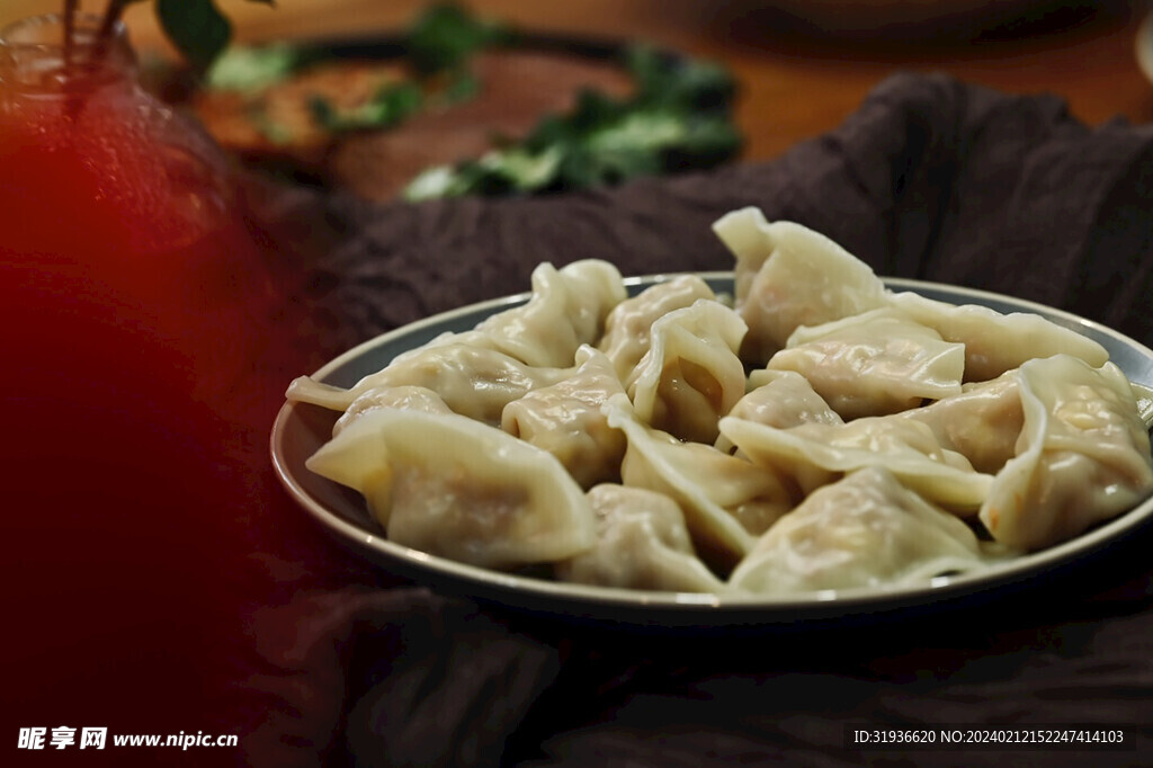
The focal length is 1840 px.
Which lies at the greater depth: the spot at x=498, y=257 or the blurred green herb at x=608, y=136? the blurred green herb at x=608, y=136
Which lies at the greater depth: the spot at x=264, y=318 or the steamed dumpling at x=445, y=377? the spot at x=264, y=318
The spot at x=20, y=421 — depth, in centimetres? 44.7 centimetres
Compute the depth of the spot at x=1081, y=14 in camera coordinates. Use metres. 1.011 metres
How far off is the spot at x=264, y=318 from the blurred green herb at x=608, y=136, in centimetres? 24.2 centimetres
